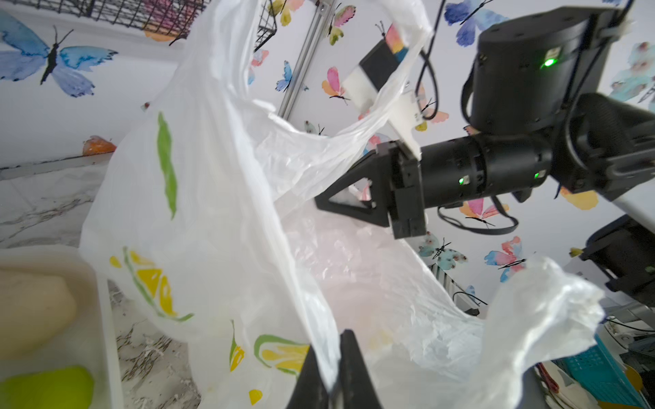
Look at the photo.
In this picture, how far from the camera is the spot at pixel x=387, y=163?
194 mm
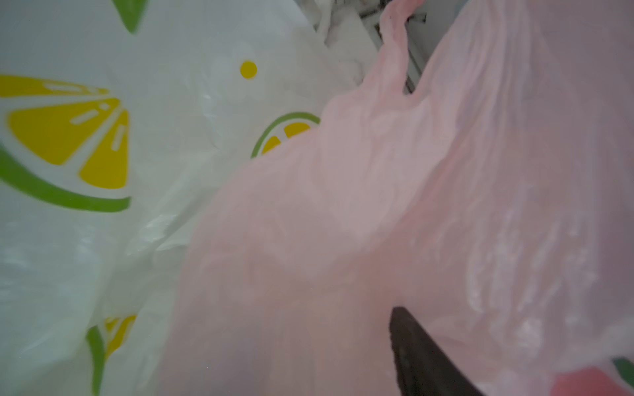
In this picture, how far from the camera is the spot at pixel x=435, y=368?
63 mm
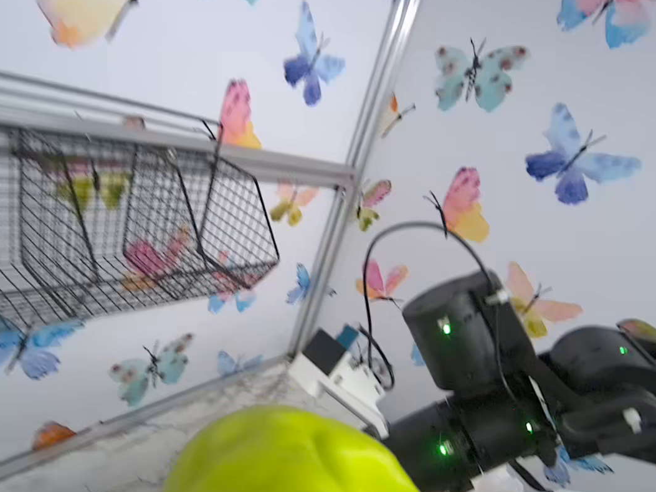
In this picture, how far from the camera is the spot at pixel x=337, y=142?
785 mm
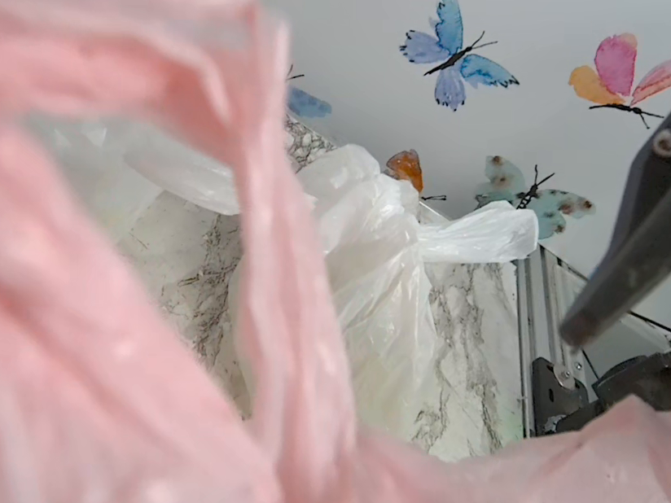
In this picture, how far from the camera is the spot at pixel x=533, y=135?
708 mm
